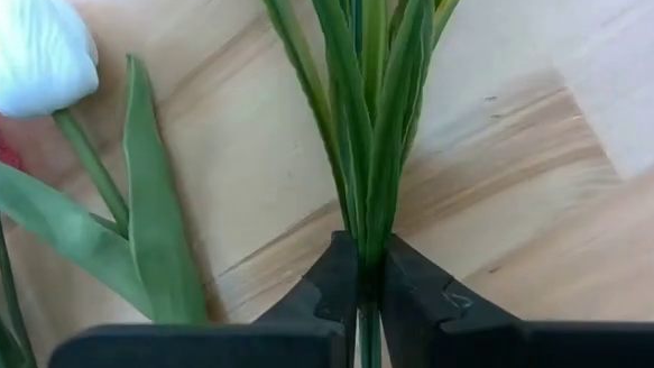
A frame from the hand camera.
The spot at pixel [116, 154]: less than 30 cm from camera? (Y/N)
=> Y
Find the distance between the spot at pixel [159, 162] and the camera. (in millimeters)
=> I'd estimate 106 mm.
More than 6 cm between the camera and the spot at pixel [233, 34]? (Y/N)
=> Y
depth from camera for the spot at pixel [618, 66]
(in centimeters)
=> About 9.9 cm.
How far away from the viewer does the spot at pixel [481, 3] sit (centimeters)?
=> Maybe 9.8 cm.
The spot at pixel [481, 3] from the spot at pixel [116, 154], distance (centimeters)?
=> Looks like 11.6 cm.
